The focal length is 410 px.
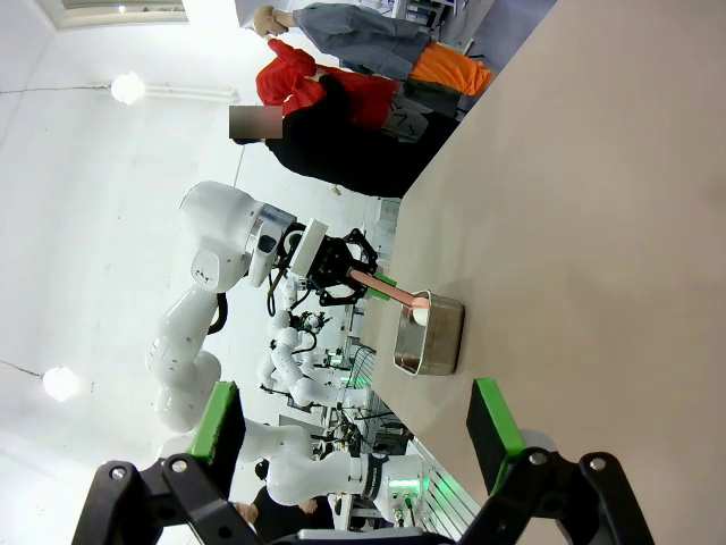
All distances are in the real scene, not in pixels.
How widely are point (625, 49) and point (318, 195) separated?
14.103ft

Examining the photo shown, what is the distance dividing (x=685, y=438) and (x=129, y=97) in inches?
207.39

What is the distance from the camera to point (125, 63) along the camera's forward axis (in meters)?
3.60

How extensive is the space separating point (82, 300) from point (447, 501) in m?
4.43

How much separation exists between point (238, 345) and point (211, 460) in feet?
14.99

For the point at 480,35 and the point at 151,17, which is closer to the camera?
the point at 480,35

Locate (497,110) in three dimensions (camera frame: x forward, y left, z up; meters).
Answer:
(0.566, -0.201, 0.255)

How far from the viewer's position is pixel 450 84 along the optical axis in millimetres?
1941

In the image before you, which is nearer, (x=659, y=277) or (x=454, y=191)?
(x=659, y=277)

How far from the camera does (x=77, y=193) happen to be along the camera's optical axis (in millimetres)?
3754

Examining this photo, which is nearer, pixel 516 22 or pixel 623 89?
pixel 623 89

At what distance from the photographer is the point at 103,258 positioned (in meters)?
3.89

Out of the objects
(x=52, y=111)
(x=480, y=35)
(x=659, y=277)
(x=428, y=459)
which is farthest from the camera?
(x=52, y=111)

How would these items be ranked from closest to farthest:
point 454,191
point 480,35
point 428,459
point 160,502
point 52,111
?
point 160,502, point 454,191, point 428,459, point 480,35, point 52,111

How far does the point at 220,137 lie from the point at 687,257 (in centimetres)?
491.2

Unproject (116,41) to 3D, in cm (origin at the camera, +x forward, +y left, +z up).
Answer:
(324.8, 262.0, 250.6)

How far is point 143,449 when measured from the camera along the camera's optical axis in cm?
400.7

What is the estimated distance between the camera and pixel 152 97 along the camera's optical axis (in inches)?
161.75

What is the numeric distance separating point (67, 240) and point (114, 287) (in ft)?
2.58

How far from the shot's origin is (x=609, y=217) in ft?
0.95

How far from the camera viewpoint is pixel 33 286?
349.8cm

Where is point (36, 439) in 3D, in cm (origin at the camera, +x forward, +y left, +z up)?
(344.4, 384.9, -188.2)

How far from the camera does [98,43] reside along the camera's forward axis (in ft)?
10.60
